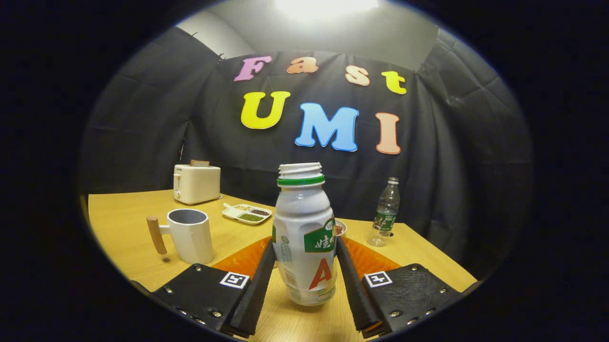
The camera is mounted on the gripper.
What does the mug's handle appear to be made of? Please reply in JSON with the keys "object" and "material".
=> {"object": "mug handle", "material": "wood"}
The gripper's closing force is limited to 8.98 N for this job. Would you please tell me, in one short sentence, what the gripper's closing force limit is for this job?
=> The gripper's closing force is limited to 8.98 N.
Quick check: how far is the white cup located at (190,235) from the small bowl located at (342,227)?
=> Approximately 41.6 cm.
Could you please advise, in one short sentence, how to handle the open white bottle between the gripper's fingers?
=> Keep it upright and grip it gently around the body, as its top is open and any contents could spill.
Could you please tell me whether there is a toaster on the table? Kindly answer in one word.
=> Yes
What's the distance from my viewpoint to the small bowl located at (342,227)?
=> The small bowl located at (342,227) sits about 46.0 cm away.
